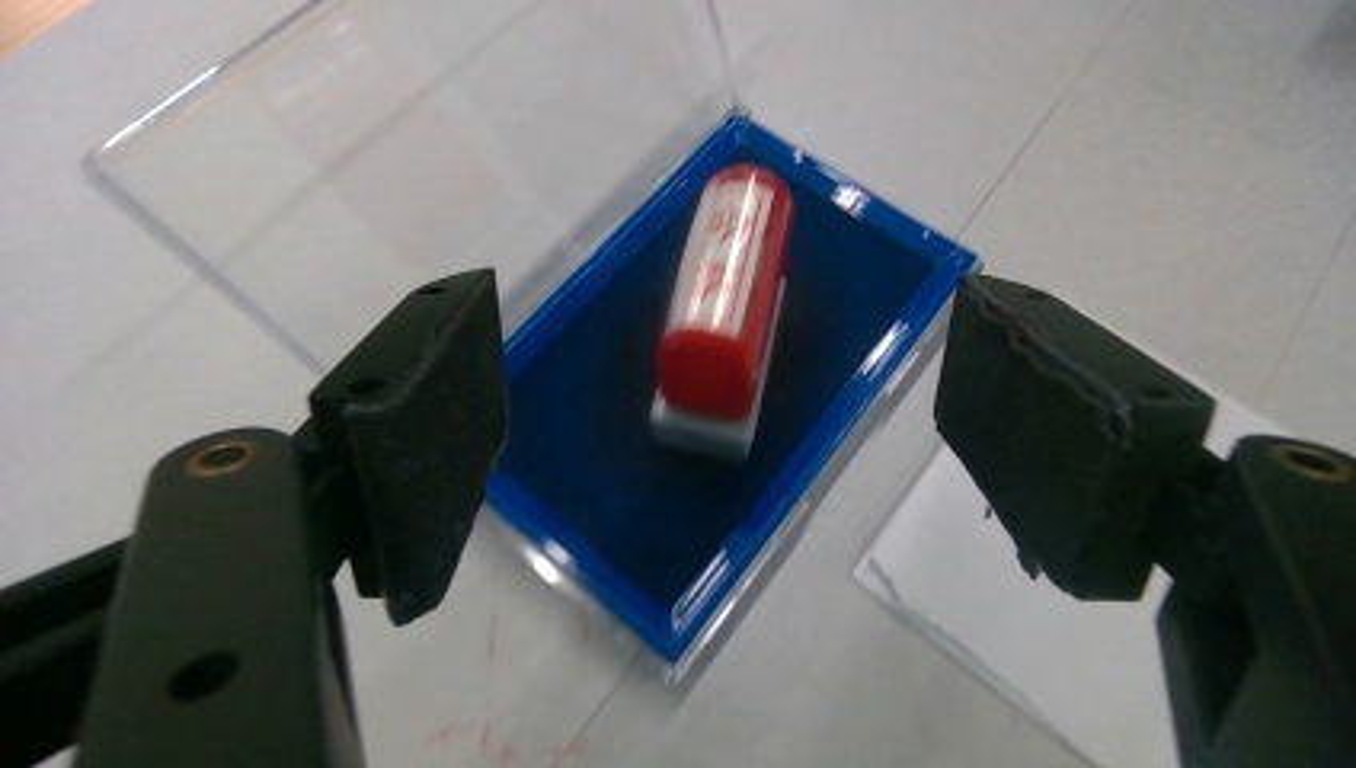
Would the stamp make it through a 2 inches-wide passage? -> yes
